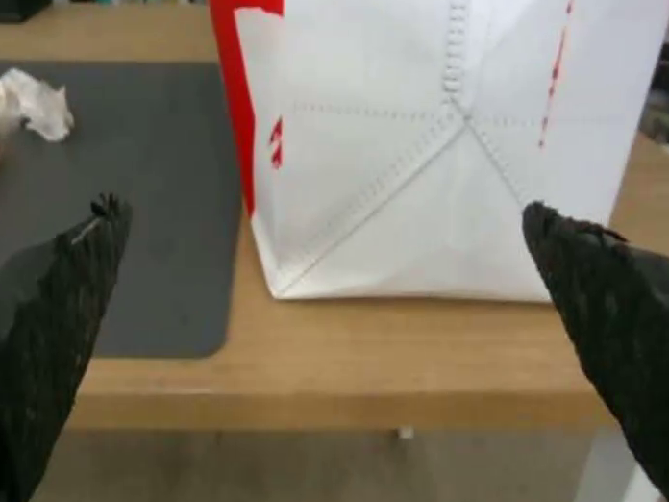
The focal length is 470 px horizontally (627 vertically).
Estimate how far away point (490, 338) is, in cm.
27.7
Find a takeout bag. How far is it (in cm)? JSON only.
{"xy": [440, 88], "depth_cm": 24.5}
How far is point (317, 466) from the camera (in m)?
1.075
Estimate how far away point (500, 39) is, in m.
0.236
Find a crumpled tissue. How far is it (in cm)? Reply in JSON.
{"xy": [20, 101], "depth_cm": 43.8}
